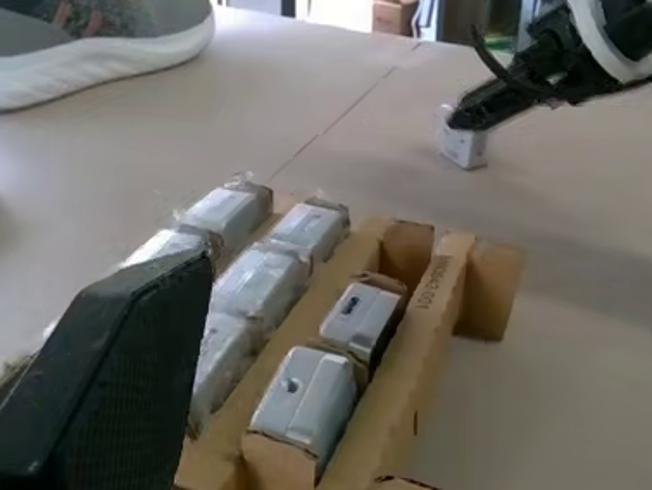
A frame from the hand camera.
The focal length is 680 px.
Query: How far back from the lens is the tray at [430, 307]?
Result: The tray at [430, 307] is at a depth of 28.4 cm.
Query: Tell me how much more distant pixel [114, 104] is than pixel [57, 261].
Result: Compared with pixel [57, 261], pixel [114, 104] is farther from the lens by 17.5 cm.
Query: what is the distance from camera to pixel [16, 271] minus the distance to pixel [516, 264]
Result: Pixel [16, 271] is farther from the camera than pixel [516, 264] by 5.9 cm.
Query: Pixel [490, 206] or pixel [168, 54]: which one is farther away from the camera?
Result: Of the pair pixel [490, 206] and pixel [168, 54], the one farther out is pixel [168, 54].
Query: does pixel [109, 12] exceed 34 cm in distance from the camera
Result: Yes.
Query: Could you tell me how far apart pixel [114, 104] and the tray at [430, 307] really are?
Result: Taking depth into account, pixel [114, 104] and the tray at [430, 307] are 36.4 cm apart.
